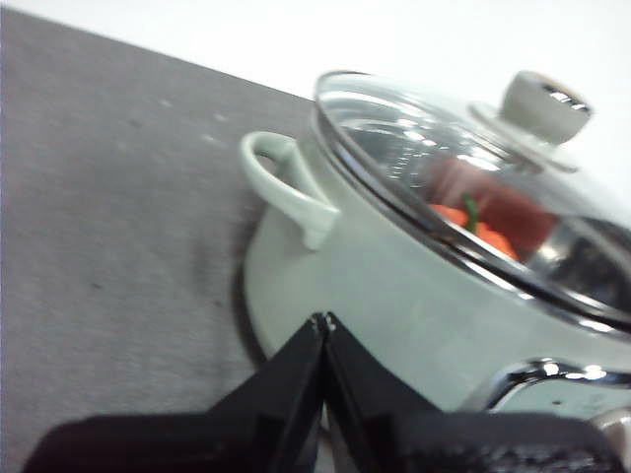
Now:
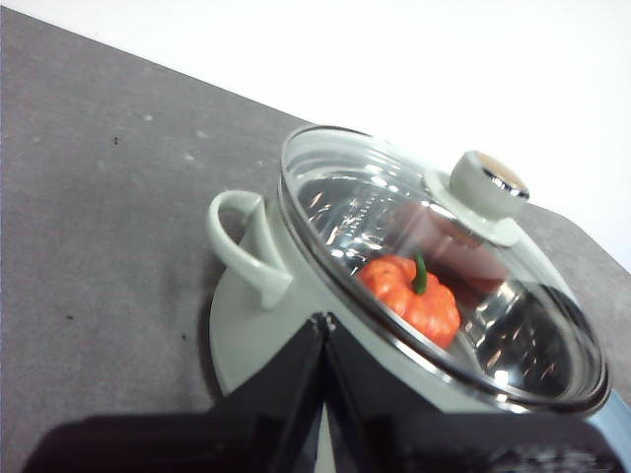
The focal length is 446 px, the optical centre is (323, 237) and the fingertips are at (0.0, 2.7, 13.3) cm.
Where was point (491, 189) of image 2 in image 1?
[552, 105]
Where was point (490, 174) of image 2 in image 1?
[550, 89]
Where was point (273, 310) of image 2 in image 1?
[318, 251]
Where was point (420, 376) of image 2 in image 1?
[496, 296]
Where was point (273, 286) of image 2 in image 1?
[318, 220]
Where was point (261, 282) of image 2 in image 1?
[305, 215]
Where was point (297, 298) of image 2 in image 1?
[346, 233]
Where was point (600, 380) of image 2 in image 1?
out of view
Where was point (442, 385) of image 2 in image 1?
[521, 305]
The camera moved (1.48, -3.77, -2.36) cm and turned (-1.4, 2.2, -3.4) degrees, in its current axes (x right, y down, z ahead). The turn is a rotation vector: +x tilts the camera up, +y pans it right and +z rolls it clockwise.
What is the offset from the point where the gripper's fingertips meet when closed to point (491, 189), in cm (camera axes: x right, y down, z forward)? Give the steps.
In image 1: (552, 105)
Lens distortion: small
Corrected for the turn = (552, 105) rotated by (1.4, -2.2, 3.4) degrees = (540, 109)
Shift in y = 109 − 189 = -80 px
Pixels from centre = 109 − 237 = -128 px
Depth = (focal length × move down − pixels from centre × move ahead) / shift = (446 × (-3.77) − (-128) × (-2.36)) / (-80) = (-1681.42 − 302.08) / (-80) = -1983.5 / (-80) = 24.8 cm
Right of the camera = (x − centre x) × depth / focal length = (491 − 323) × 24.8 / 446 = 9.3 cm
Down from the camera = (y − centre y) × depth / focal length = (189 − 237) × 24.8 / 446 = -2.7 cm
From the fingertips = (right, down, depth) − fingertips = (9.3, -2.7, 24.8) − (0.0, 2.7, 13.3) = (9.3, -5.4, 11.5) cm
Would closing now pinch that exact spot? no
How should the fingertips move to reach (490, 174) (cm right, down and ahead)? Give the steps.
In image 1: (550, 89)
Lens distortion: small
Corrected for the turn = (550, 89) rotated by (1.4, -2.2, 3.4) degrees = (539, 93)
Shift in y = 93 − 174 = -81 px
Pixels from centre = 93 − 237 = -144 px
Depth = (focal length × move down − pixels from centre × move ahead) / shift = (446 × (-3.77) − (-144) × (-2.36)) / (-81) = (-1681.42 − 339.84) / (-81) = -2021.26 / (-81) = 25.0 cm
Right of the camera = (x − centre x) × depth / focal length = (490 − 323) × 25.0 / 446 = 9.4 cm
Down from the camera = (y − centre y) × depth / focal length = (174 − 237) × 25.0 / 446 = -3.5 cm
From the fingertips = (right, down, depth) − fingertips = (9.4, -3.5, 25.0) − (0.0, 2.7, 13.3) = (9.4, -6.2, 11.7) cm
Would closing now pinch that exact spot? no
